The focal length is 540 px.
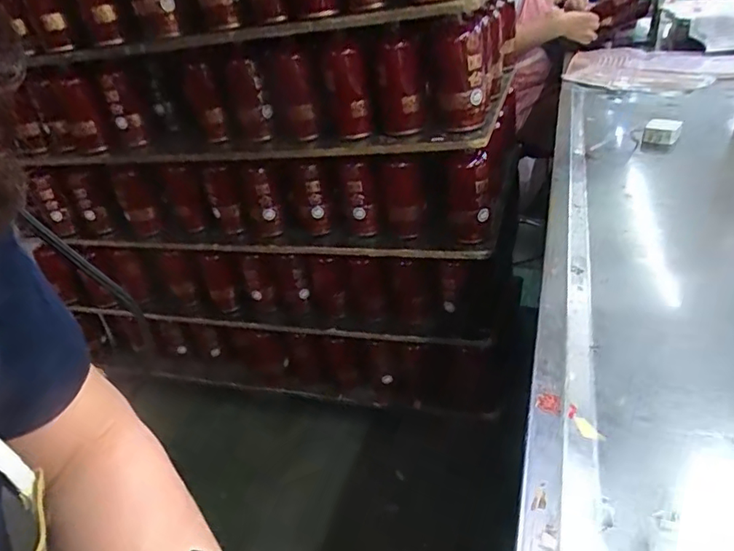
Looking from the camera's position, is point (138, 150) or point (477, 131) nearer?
point (477, 131)

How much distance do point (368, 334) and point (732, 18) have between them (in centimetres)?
122.8

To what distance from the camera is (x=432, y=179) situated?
3.206 feet

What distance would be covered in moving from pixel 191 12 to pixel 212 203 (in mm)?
387

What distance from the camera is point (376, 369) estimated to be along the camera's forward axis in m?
1.235

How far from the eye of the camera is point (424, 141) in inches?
36.61

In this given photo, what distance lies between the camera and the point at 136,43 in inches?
40.03

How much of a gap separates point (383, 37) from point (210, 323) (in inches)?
32.25

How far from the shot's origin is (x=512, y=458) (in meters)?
1.153

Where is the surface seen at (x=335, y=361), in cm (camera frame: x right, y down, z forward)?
(-7.4, 20.3, 126.2)

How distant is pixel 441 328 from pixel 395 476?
15.75 inches

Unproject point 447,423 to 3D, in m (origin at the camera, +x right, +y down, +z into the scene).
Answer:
(0.182, 0.334, 1.211)

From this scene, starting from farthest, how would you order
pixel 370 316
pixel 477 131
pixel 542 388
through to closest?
pixel 370 316 > pixel 477 131 > pixel 542 388

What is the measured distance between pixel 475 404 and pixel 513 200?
18.68 inches

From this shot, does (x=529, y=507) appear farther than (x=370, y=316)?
No

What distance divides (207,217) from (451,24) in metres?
0.674

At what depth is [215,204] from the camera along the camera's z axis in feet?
3.866

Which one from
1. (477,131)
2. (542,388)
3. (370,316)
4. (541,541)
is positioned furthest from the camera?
(370,316)

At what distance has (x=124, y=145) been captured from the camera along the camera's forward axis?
1.175 m

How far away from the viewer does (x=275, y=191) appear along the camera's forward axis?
3.556 feet

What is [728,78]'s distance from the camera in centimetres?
116.8

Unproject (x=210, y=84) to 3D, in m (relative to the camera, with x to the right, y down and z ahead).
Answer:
(-0.306, -0.373, 1.046)

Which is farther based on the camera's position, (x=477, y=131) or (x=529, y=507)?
(x=477, y=131)
